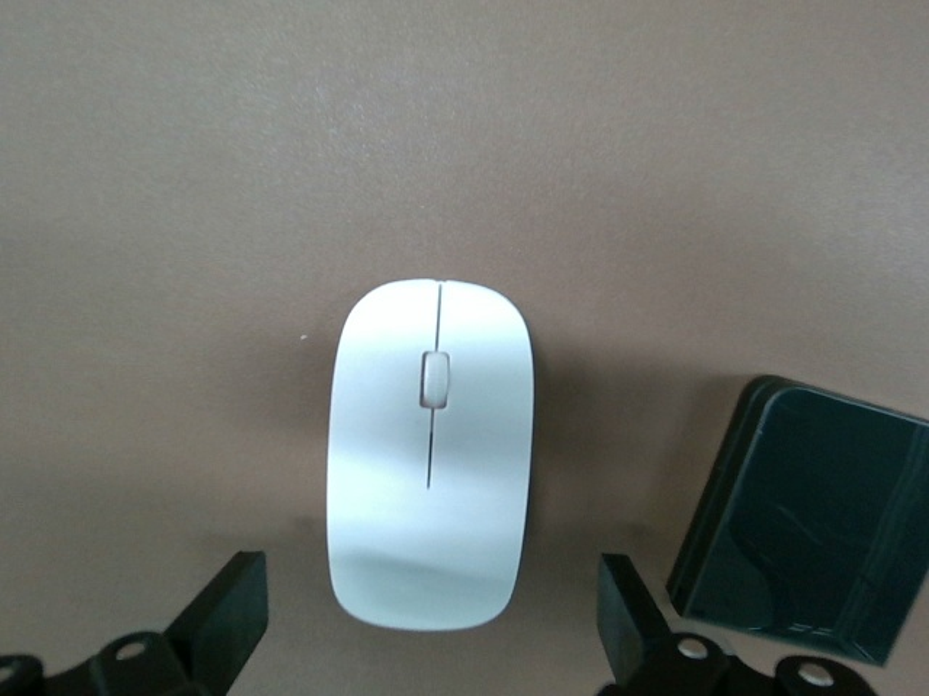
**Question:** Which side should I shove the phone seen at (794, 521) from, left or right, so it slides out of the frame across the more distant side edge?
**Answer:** Right.

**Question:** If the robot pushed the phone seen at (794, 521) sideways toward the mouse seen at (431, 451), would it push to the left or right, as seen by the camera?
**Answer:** Left.

